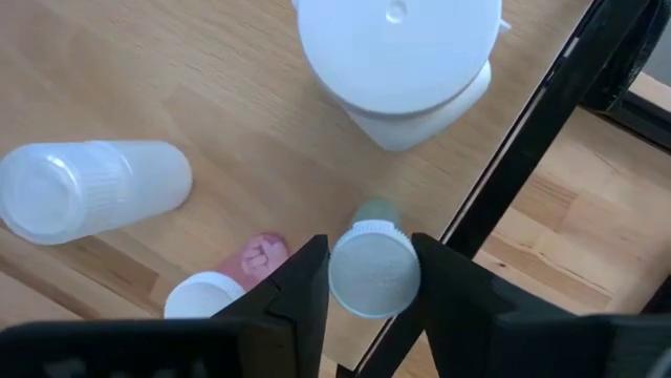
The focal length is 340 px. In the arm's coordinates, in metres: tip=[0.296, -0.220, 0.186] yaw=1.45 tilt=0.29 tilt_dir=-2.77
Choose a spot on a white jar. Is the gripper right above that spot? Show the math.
White jar: at (396, 51)
Spot straight below the gripper: (375, 248)
Offset right in the picture ≈ 0.005 m
Offset up in the picture ≈ 0.049 m
Picture right, in the arm's axes = (cos(yaw), sin(yaw)) = (cos(1.45), sin(1.45)) = (0.121, 0.993)
Picture up, in the arm's axes = (-sin(yaw), cos(yaw)) = (-0.993, 0.121)
Move = offset right × picture right + offset up × picture up = 0.005 × (0.121, 0.993) + 0.049 × (-0.993, 0.121) = (-0.048, 0.011) m
Target = tip + move = (0.296, -0.220) + (-0.048, 0.011) = (0.248, -0.209) m
Length of the move = √((-0.048)² + 0.011²) = 0.049 m
Lined up (within 0.02 m)? 0.049 ≥ 0.02, so no
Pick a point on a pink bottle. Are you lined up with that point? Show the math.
Pink bottle: at (213, 288)
Spot straight below the gripper: (375, 248)
Offset right in the picture ≈ -0.046 m
Offset up in the picture ≈ -0.009 m
Picture right, in the arm's axes = (cos(yaw), sin(yaw)) = (cos(1.45), sin(1.45)) = (0.121, 0.993)
Picture up, in the arm's axes = (-sin(yaw), cos(yaw)) = (-0.993, 0.121)
Move = offset right × picture right + offset up × picture up = -0.046 × (0.121, 0.993) + (-0.009) × (-0.993, 0.121) = (0.003, -0.047) m
Target = tip + move = (0.296, -0.220) + (0.003, -0.047) = (0.299, -0.267) m
Length of the move = √(0.003² + (-0.047)²) = 0.047 m
Lined up (within 0.02 m)? 0.047 ≥ 0.02, so no
